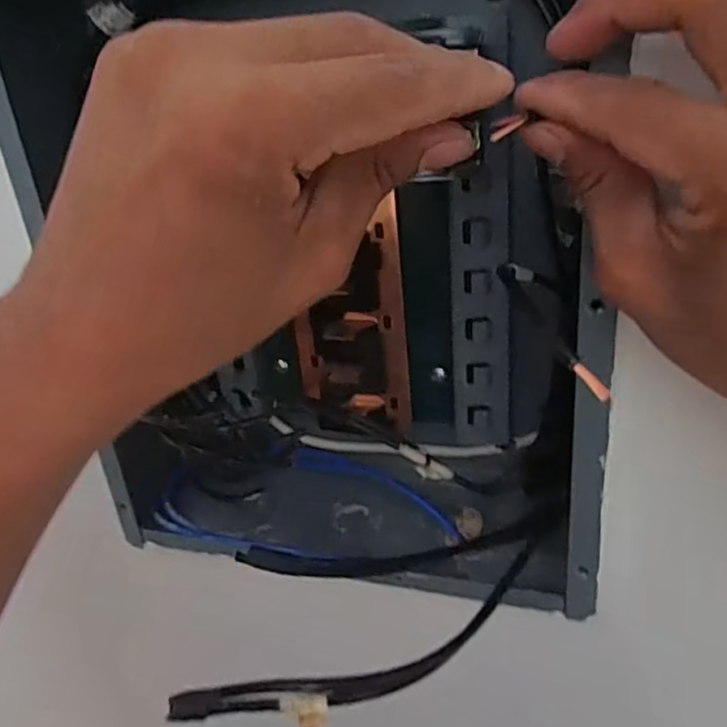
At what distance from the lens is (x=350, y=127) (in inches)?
4.74

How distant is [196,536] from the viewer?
341 mm

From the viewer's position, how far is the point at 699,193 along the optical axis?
0.459ft

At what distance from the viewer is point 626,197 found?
170mm

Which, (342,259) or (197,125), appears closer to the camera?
(197,125)

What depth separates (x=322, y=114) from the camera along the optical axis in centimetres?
11.4

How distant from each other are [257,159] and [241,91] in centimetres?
1.3

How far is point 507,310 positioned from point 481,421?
0.062 m

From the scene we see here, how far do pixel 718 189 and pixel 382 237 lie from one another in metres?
0.174

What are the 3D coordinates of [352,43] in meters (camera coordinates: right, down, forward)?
(-0.002, -0.074, 0.129)

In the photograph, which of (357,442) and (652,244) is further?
(357,442)

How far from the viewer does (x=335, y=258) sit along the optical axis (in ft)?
0.499

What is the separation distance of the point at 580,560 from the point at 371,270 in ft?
0.529

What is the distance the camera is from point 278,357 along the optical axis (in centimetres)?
35.8

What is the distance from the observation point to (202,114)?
0.337 ft

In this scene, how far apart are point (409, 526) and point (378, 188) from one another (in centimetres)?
23.4

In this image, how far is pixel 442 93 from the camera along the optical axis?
5.15 inches

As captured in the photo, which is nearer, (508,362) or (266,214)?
(266,214)

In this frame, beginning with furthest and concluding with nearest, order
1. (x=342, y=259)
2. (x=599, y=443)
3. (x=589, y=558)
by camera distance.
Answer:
(x=589, y=558), (x=599, y=443), (x=342, y=259)

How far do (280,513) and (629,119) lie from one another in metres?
0.288

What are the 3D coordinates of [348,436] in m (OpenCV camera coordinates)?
(-0.009, 0.041, 0.361)

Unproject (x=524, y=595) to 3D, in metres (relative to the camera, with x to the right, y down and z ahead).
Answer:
(0.074, 0.105, 0.292)

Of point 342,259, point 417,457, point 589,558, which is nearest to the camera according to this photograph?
point 342,259
